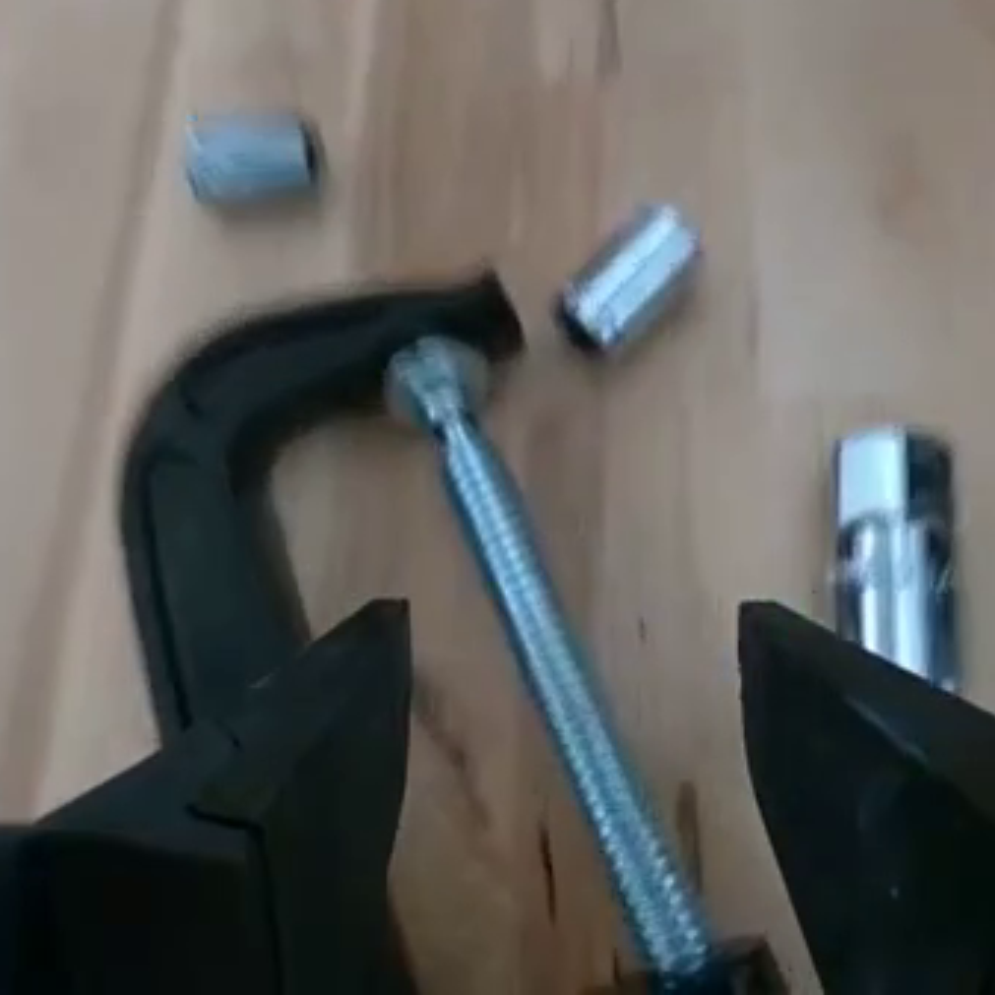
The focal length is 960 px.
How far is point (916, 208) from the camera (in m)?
0.183
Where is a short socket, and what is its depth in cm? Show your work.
Position in the image: (630, 284)
Edges: (572, 341), (688, 224)
Apparent size = sqrt((688 - 572)**2 + (341 - 224)**2) = 165 px
Physical size ~ 3.0 cm
Depth = focal length * physical size / apparent size = 960 * 3.0 / 165 = 17.5 cm
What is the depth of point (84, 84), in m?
0.226
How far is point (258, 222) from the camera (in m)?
0.205
